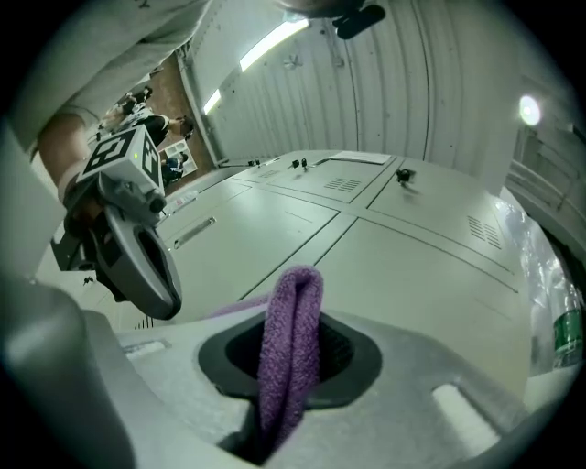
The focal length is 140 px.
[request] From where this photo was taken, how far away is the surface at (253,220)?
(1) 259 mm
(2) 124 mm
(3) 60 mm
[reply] 1
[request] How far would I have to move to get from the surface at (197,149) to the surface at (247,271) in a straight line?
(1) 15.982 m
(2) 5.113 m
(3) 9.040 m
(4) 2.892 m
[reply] 2
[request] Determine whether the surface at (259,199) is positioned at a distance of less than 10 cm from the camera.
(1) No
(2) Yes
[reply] 1
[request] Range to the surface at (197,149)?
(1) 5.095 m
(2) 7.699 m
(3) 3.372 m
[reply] 3
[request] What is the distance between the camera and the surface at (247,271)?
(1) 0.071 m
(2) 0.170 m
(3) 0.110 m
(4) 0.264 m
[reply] 2
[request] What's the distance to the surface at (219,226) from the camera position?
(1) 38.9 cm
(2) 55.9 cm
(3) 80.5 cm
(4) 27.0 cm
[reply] 4
